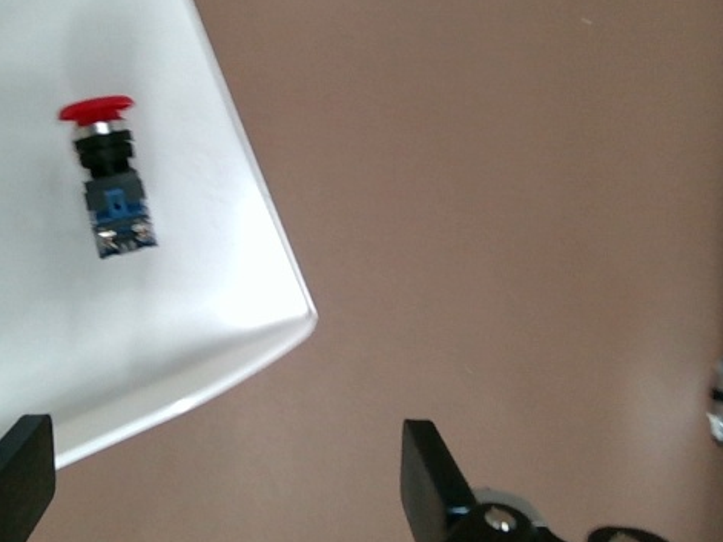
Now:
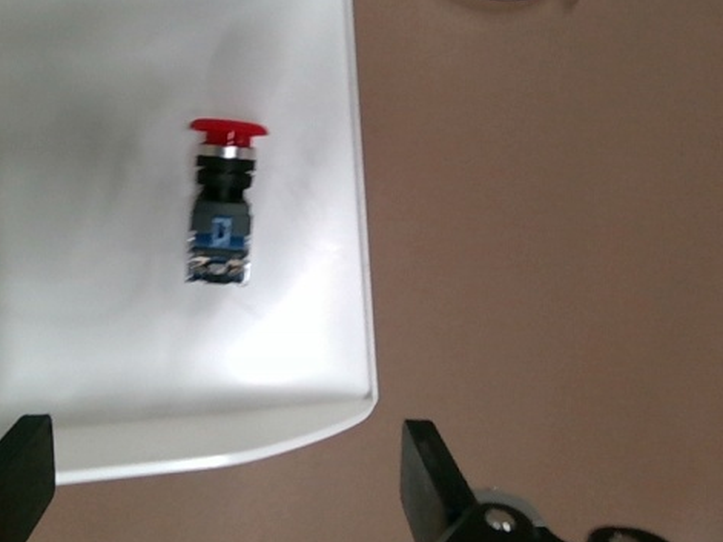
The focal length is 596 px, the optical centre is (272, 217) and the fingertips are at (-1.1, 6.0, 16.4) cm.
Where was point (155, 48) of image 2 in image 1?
[4, 55]
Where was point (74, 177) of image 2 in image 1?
out of view
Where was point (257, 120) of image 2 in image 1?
[119, 92]
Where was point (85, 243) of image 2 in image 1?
out of view
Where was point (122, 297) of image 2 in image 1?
[49, 292]
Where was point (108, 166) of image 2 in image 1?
out of view
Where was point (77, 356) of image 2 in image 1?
[26, 360]
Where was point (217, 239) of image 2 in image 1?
[115, 211]
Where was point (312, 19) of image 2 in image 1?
out of view
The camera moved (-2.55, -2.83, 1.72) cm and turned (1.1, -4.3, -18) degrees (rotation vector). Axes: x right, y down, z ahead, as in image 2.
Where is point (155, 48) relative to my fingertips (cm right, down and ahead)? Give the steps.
Match in image 1: (4, 55)
Lens distortion: small
With the camera's turn undone = (4, 55) rotated by (-1.1, 4.3, 18) degrees = (115, 6)
Parallax in y = 6 − 48 = -42 px
Pixels from centre = 6 − 217 = -211 px
Depth = (focal length × move down − pixels from centre × move ahead) / parallax = (596 × (-2.83) − (-211) × 1.72) / (-42) = (-1686.68 − (-362.92)) / (-42) = -1323.76 / (-42) = 31.5 cm
Right of the camera = (x − centre x) × depth / focal length = (155 − 272) × 31.5 / 596 = -6.2 cm
Down from the camera = (y − centre y) × depth / focal length = (48 − 217) × 31.5 / 596 = -8.9 cm
Offset = (right, down, depth) − fingertips = (-6.2, -8.9, 31.5) − (-1.1, 6.0, 16.4) = (-5.1, -14.9, 15.1) cm
Is that point where the fingertips would close? no
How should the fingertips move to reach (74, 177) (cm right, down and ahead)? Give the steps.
Match in image 1: out of view, so can't triangulate
Depth by eye ≈ 30.9 cm
Right of the camera = (x − centre x) × depth / focal length = (74 − 272) × 30.9 / 596 = -10.3 cm
Down from the camera = (y − centre y) × depth / focal length = (177 − 217) × 30.9 / 596 = -2.1 cm
Offset = (right, down, depth) − fingertips = (-10.3, -2.1, 30.9) − (-1.1, 6.0, 16.4) = (-9.2, -8.1, 14.5) cm
Is that point where the fingertips would close? no
